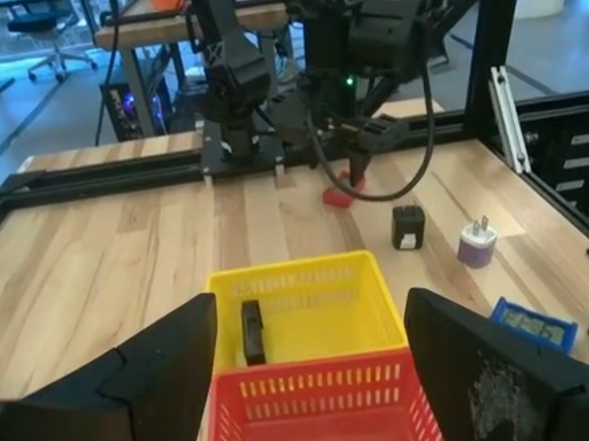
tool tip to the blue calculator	13.3 inches
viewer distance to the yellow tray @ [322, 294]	16.4 inches
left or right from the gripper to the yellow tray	right
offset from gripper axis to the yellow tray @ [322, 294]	1.3 inches right, then 5.7 inches down
